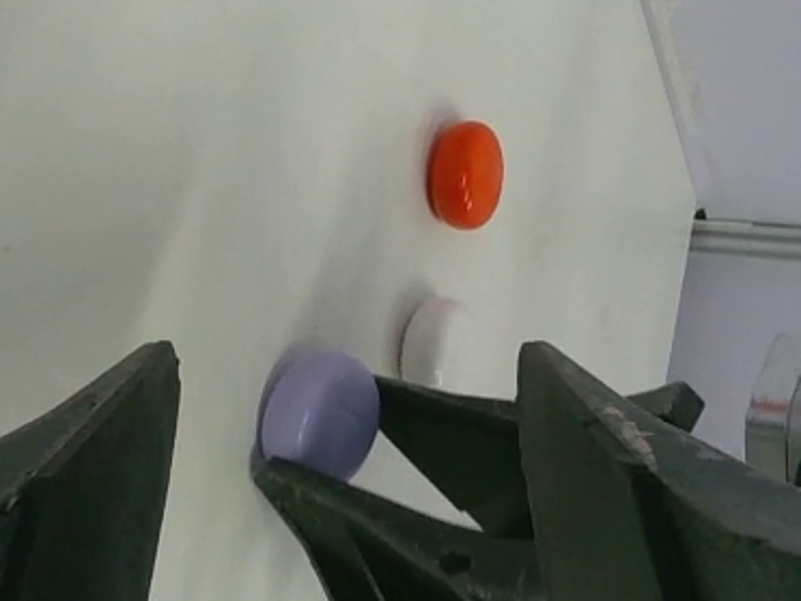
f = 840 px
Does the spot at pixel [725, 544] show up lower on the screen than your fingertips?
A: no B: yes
B: yes
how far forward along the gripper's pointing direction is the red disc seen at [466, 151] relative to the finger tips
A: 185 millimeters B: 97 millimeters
A: 185 millimeters
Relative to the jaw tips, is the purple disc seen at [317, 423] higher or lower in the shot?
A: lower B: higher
A: lower
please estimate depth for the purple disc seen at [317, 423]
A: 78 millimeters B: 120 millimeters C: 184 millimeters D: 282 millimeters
D: 282 millimeters
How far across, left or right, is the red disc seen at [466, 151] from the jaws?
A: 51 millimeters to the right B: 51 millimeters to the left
A: 51 millimeters to the right
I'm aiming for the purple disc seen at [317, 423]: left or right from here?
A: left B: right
A: left
